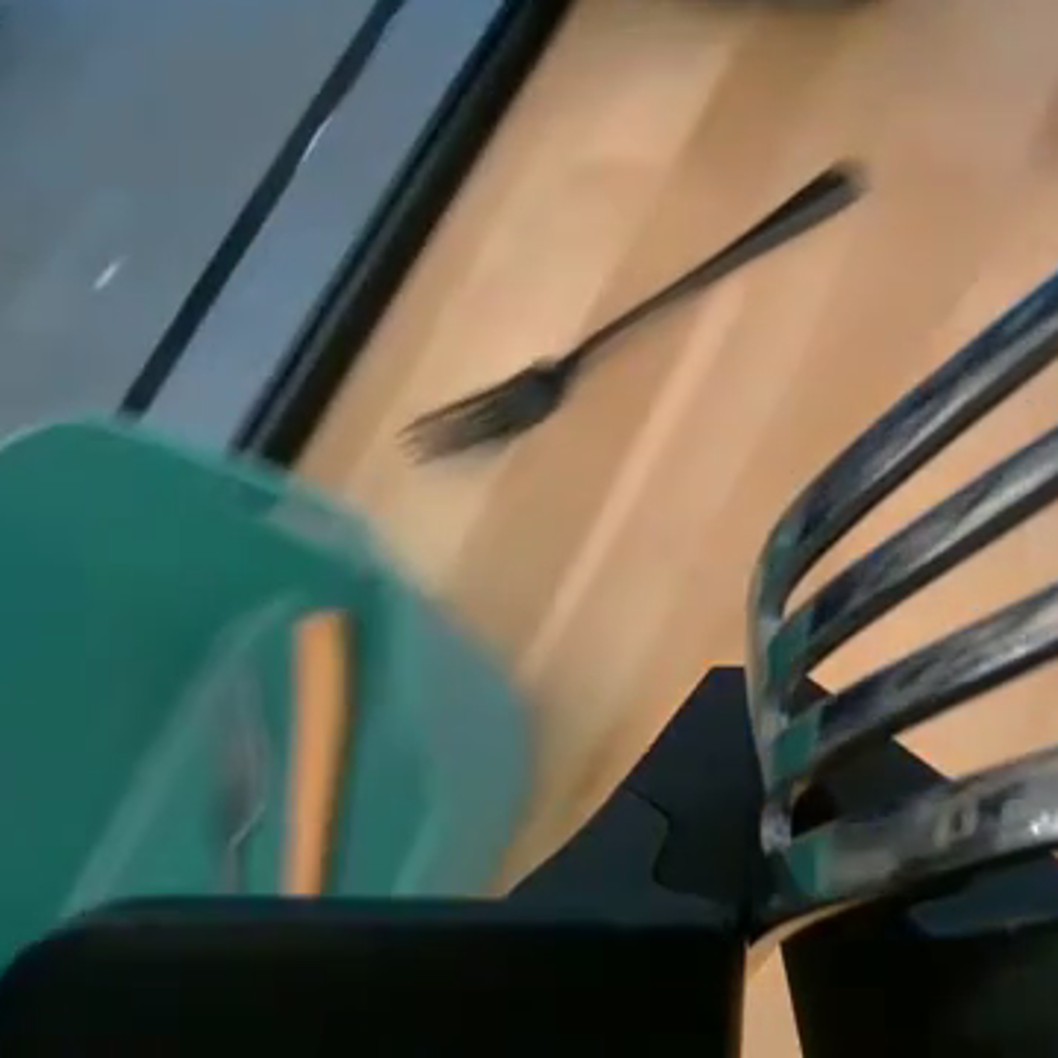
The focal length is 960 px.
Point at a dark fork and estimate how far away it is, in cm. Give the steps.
Position in the image: (489, 415)
Endpoints: (421, 455), (860, 188)
Size in pixels = sqrt((860 - 421)**2 + (455 - 188)**2) = 514 px
True size ~ 20.8 cm
Distance from the camera = focal length * true size / size in pixels = 960 * 20.8 / 514 = 38.8 cm
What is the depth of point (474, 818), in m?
0.28
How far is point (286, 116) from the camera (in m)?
1.94
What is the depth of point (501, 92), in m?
0.45
